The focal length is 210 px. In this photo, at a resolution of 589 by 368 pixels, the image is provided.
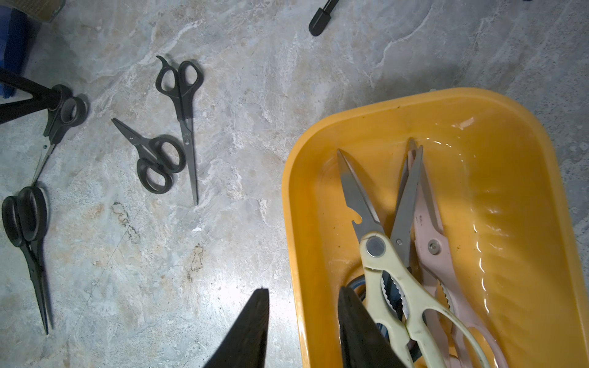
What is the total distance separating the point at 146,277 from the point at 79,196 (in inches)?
5.20

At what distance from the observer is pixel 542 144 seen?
11.6 centimetres

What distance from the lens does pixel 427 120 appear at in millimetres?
159

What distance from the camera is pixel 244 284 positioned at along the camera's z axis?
22.1cm

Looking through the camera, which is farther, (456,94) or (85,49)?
(85,49)

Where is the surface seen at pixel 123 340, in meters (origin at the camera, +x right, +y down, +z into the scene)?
(-0.207, 0.174, 0.243)

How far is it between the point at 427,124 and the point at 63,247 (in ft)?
1.408

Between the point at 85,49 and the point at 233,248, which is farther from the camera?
the point at 85,49

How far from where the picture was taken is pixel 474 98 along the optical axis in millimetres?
128

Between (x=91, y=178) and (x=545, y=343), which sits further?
(x=91, y=178)

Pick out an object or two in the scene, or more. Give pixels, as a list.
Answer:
- yellow storage box (414, 95)

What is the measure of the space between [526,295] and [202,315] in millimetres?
283

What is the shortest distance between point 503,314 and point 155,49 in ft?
1.362

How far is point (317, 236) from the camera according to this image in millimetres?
190

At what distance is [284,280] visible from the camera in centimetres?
21.4

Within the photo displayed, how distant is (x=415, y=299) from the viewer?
0.153m

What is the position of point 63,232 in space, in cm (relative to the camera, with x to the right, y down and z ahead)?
(-29.8, 6.0, 26.1)

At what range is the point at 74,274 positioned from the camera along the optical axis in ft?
0.842
